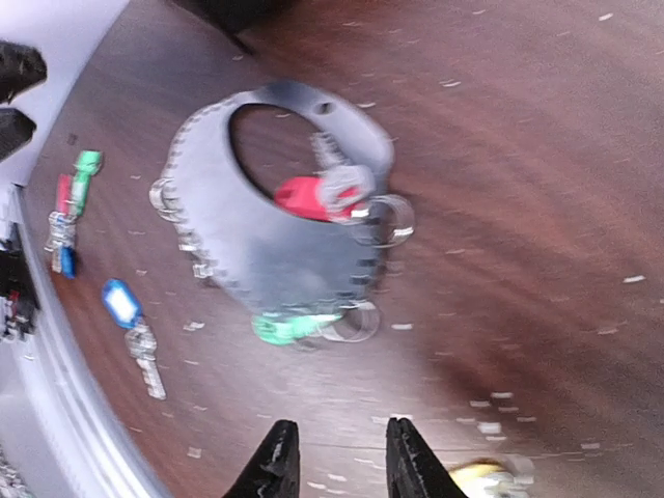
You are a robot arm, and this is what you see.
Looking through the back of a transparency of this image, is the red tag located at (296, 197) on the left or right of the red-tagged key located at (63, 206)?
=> Left
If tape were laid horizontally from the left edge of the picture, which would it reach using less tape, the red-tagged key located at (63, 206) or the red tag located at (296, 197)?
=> The red-tagged key
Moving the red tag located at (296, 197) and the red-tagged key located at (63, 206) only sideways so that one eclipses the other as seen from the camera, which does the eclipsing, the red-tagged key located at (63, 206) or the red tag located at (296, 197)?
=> The red tag
